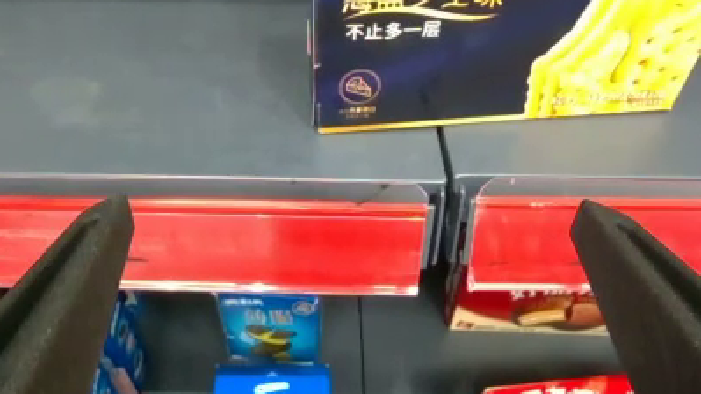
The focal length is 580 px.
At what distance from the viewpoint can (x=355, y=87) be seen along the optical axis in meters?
0.237

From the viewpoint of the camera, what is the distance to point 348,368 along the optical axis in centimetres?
60.4

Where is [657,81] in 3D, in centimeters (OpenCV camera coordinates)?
(13.0, -4.8, 25.6)

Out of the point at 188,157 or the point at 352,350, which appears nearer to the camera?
the point at 188,157

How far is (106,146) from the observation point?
239 mm

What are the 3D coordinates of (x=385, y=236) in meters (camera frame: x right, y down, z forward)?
(0.014, 0.016, 0.232)

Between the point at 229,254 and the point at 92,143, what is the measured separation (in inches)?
3.00

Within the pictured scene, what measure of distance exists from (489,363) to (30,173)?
512 mm

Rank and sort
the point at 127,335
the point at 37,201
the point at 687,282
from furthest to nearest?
1. the point at 127,335
2. the point at 37,201
3. the point at 687,282

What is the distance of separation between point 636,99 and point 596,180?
5.0cm

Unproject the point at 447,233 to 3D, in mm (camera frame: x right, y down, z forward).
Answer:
(40, 15, 245)

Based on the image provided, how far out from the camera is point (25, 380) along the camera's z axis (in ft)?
0.239

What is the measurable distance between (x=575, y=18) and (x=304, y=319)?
37.6cm

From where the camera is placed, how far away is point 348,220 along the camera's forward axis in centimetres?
22.8

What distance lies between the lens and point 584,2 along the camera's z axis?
226mm

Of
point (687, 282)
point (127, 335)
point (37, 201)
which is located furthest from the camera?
point (127, 335)

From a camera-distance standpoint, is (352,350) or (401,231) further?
(352,350)

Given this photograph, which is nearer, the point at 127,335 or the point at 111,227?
the point at 111,227

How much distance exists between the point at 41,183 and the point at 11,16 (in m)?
0.133

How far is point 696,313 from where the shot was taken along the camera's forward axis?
93mm

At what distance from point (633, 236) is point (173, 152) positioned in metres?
0.183

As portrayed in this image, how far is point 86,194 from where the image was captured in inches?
8.99

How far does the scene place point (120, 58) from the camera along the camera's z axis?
28.1 centimetres
